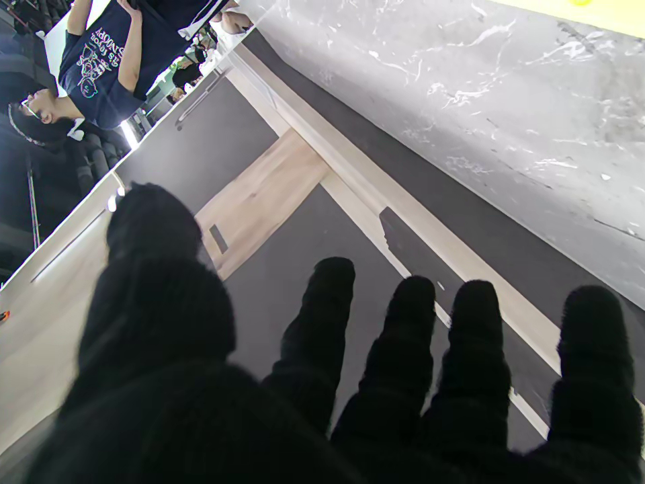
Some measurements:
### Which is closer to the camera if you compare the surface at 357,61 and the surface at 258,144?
the surface at 357,61

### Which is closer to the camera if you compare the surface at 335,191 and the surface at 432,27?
the surface at 432,27

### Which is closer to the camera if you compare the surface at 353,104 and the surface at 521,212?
the surface at 521,212

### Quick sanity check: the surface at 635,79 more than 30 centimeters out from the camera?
nope

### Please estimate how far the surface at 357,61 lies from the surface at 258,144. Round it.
45 centimeters

